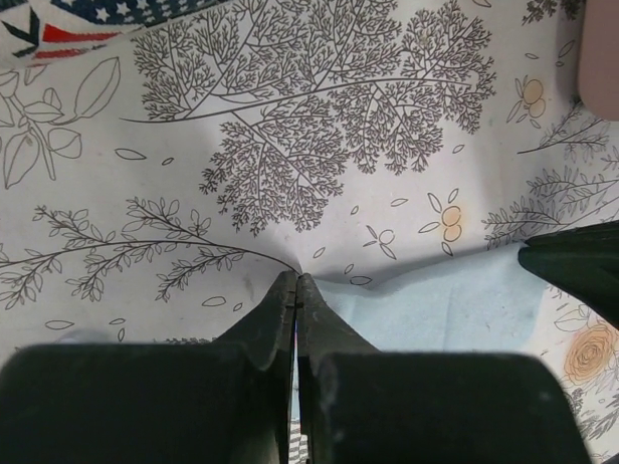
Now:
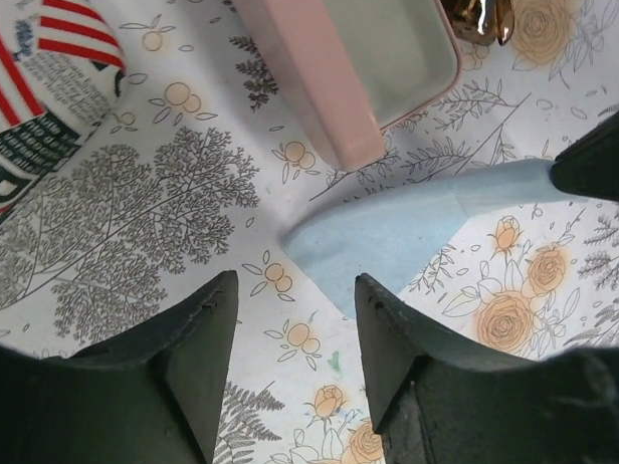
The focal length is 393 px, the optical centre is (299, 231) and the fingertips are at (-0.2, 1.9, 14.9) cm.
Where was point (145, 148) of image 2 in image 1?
[406, 1]
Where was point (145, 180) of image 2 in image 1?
[388, 41]
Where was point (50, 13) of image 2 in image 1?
out of view
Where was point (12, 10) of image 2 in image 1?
out of view
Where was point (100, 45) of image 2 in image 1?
out of view
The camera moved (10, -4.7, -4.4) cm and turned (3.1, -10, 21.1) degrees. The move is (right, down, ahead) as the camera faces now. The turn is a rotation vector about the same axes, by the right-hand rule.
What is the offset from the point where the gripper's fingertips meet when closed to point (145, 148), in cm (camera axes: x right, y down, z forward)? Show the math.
In image 1: (406, 1)
Lens distortion: small
Corrected for the turn = (406, 1) rotated by (-3.1, 10, -21.1) degrees = (387, -17)
Disparity in x = 387 - 145 = 242 px
Pixels from centre = 387 - 299 = 88 px
Depth = (focal length · move right - pixels from centre · move ahead) / disparity = (393 · 10 - 88 · (-4.4)) / 242 = (3930 - (-387.2)) / 242 = 4317.2 / 242 = 17.8 cm
Right of the camera = (x - centre x) · depth / focal length = (145 - 299) · 17.8 / 393 = -7.0 cm
Down from the camera = (y - centre y) · depth / focal length = (148 - 231) · 17.8 / 393 = -3.8 cm
From the fingertips = (right, down, depth) - fingertips = (-7.0, -3.8, 17.8) - (-0.2, 1.9, 14.9) = (-6.8, -5.7, 2.9) cm
Is that point where the fingertips would close? no
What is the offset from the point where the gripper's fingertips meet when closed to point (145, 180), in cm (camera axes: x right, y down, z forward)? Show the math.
In image 1: (388, 41)
Lens distortion: small
Corrected for the turn = (388, 41) rotated by (-3.1, 10, -21.1) degrees = (385, 27)
Disparity in x = 385 - 145 = 240 px
Pixels from centre = 385 - 299 = 86 px
Depth = (focal length · move right - pixels from centre · move ahead) / disparity = (393 · 10 - 86 · (-4.4)) / 240 = (3930 - (-378.4)) / 240 = 4308.4 / 240 = 18.0 cm
Right of the camera = (x - centre x) · depth / focal length = (145 - 299) · 18.0 / 393 = -7.1 cm
Down from the camera = (y - centre y) · depth / focal length = (180 - 231) · 18.0 / 393 = -2.3 cm
From the fingertips = (right, down, depth) - fingertips = (-7.1, -2.3, 18.0) - (-0.2, 1.9, 14.9) = (-6.9, -4.2, 3.1) cm
Is that point where the fingertips would close? no
